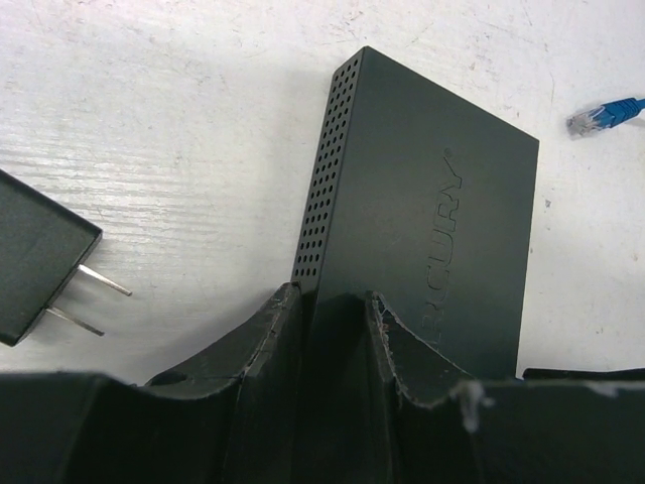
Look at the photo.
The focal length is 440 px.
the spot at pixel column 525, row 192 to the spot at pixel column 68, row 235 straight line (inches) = 6.8
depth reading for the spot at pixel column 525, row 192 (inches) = 7.4
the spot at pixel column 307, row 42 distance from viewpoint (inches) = 7.0
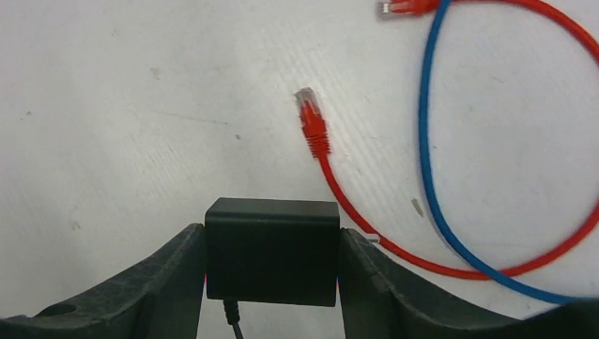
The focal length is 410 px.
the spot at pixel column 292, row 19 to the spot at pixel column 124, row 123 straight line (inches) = 5.2
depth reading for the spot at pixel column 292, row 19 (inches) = 10.5
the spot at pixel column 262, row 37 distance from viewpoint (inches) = 10.6
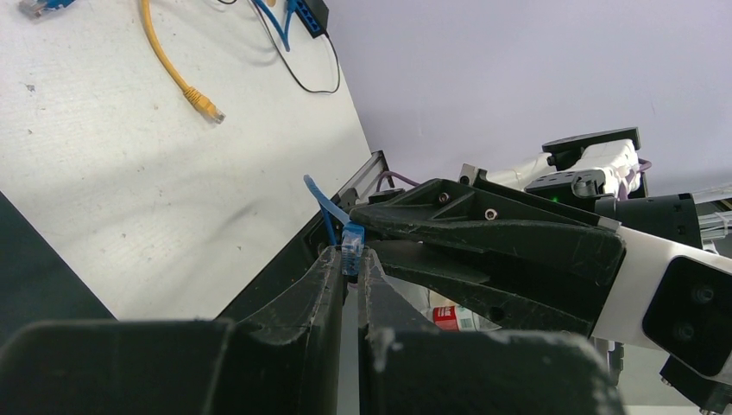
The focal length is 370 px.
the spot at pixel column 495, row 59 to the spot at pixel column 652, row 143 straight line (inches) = 13.1
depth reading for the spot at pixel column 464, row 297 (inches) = 7.1
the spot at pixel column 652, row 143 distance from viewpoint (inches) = 27.3
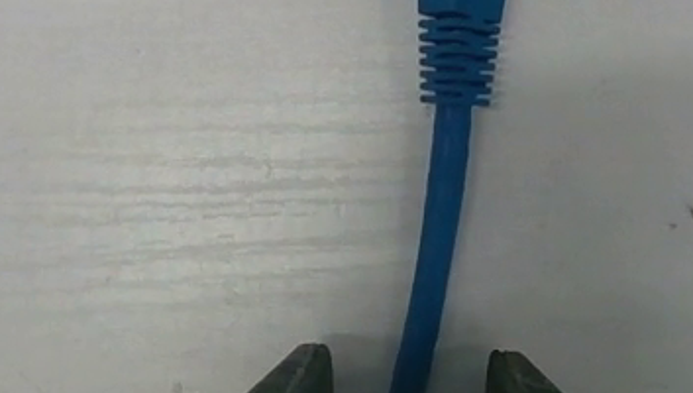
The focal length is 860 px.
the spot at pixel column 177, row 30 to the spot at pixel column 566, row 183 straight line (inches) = 2.9
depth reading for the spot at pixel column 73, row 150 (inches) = 6.1
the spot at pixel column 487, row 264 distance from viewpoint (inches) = 5.8
